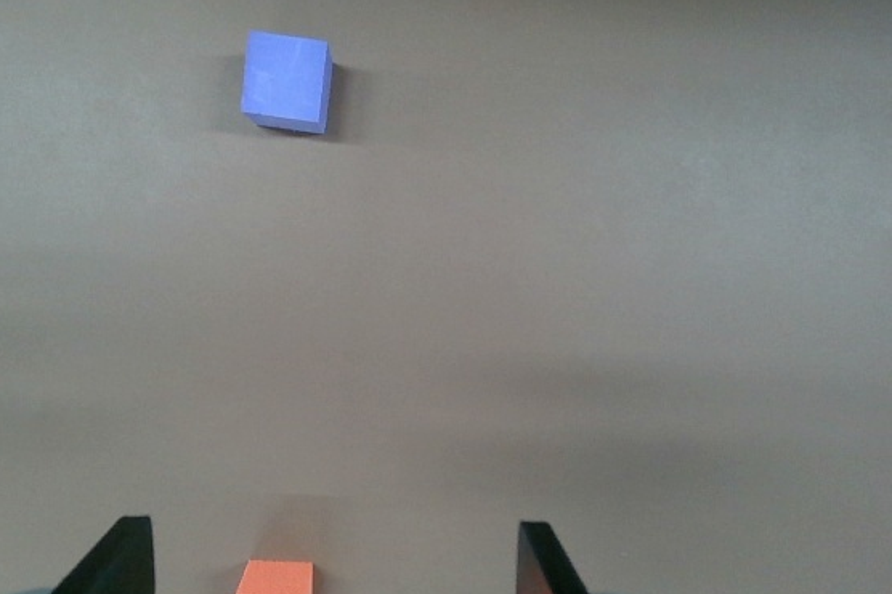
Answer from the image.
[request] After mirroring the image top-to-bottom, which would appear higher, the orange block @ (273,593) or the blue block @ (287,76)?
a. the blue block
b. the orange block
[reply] b.
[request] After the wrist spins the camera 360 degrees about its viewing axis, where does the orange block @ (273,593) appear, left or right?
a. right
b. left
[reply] b.
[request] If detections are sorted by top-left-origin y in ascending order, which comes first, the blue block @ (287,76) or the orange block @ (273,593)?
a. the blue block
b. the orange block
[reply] a.
